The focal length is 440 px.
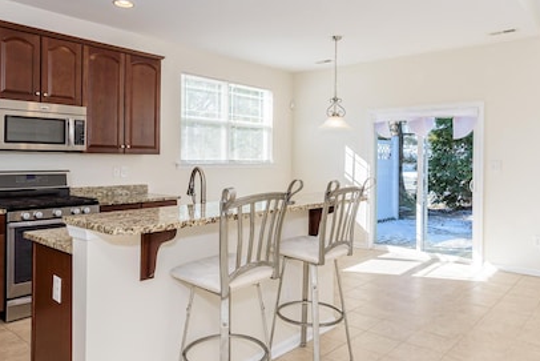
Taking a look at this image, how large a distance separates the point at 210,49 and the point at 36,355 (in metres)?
3.99

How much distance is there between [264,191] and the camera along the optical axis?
6318 mm

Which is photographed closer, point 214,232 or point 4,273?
point 214,232

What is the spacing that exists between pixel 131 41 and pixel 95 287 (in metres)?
3.53

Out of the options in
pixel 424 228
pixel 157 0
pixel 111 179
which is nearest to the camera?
pixel 157 0

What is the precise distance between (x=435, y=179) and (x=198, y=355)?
4276 mm

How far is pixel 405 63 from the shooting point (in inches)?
228

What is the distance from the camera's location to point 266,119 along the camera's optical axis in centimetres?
659

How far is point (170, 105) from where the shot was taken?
5.20m

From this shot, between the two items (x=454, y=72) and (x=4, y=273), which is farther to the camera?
(x=454, y=72)

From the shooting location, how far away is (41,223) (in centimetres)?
348

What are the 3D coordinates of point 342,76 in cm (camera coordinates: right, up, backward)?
(104, 149, -638)

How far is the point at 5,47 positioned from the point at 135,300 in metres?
2.60

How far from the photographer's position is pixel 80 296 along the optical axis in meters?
1.91

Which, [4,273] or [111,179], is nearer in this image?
[4,273]

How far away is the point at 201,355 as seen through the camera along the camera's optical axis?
2425mm

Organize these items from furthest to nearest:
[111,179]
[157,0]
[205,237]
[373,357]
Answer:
[111,179]
[157,0]
[373,357]
[205,237]

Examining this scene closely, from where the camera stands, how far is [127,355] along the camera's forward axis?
6.76ft

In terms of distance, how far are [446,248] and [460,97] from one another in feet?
6.23

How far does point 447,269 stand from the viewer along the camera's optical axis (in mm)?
5176

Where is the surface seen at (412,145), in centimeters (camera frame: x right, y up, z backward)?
(190, 46, -589)

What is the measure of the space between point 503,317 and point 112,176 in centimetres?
387

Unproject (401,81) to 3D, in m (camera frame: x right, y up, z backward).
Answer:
(1.72, 1.30, -5.84)
